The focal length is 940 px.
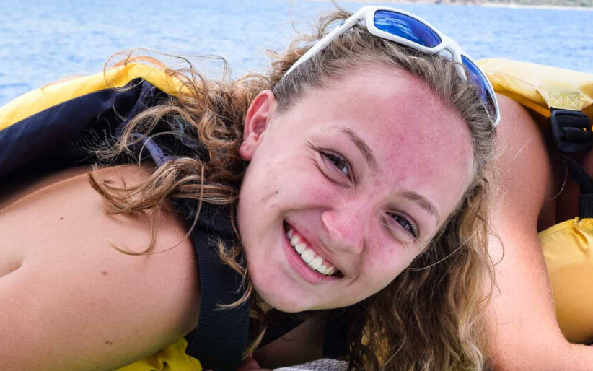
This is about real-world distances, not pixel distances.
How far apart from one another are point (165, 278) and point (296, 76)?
22.2 inches

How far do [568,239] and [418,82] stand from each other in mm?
1108

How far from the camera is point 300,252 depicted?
6.00 ft

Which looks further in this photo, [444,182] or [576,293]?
[576,293]

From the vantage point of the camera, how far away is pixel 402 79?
1937 mm

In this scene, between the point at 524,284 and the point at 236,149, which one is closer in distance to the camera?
the point at 236,149

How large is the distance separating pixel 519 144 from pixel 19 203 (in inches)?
60.0

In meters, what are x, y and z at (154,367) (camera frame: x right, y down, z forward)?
(-0.30, 0.38, 2.02)

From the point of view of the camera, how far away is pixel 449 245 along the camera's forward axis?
2214mm

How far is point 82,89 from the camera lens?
2.22 m

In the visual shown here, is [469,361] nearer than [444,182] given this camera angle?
No

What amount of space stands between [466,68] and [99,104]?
0.80 m

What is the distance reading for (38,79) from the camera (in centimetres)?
2321

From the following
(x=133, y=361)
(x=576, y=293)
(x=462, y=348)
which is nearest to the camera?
(x=133, y=361)

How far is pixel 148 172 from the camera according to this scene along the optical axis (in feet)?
6.34

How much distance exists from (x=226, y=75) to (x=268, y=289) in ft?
2.28

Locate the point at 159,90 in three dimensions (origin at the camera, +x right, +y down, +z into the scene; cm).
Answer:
(-31, -22, 221)

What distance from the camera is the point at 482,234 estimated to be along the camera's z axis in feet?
7.36

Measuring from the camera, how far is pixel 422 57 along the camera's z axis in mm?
1994

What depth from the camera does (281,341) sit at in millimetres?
2422

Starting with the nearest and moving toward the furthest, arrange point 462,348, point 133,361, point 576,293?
1. point 133,361
2. point 462,348
3. point 576,293

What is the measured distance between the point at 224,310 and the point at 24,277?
37 cm

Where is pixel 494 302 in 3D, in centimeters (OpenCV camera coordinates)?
(54, 32, 254)
